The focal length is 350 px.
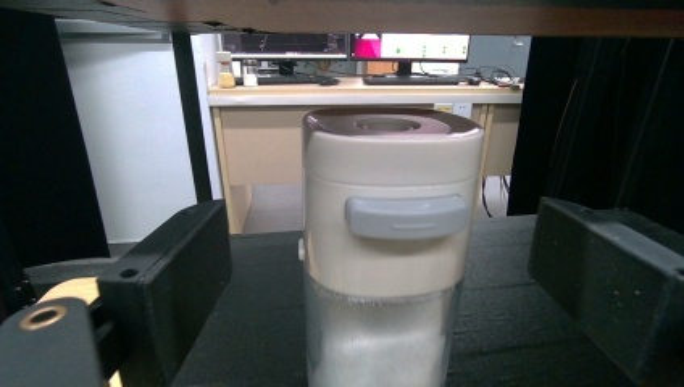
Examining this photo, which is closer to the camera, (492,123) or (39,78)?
(39,78)

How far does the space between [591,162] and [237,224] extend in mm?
1585

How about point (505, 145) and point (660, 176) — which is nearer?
point (660, 176)

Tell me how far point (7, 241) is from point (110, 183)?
0.398 m

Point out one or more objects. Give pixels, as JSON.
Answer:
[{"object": "jar", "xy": [389, 242]}]

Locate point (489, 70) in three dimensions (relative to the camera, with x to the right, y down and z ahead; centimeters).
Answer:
(75.0, -63.0, 177.4)

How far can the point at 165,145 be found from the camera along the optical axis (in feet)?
4.864

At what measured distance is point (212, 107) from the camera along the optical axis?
1451 millimetres

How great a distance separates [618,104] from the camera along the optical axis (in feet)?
4.025

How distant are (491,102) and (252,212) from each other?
142.1 cm

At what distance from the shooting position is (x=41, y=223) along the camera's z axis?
1331mm

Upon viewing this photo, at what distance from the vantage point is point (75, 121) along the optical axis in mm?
1229

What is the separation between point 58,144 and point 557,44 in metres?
1.815

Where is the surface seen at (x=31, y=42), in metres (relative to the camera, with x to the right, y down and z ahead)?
(-0.994, -0.484, 1.114)

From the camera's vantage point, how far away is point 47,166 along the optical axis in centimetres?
125.9

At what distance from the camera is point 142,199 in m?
1.552

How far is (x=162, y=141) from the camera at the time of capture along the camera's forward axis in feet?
4.831

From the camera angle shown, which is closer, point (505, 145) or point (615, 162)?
point (615, 162)
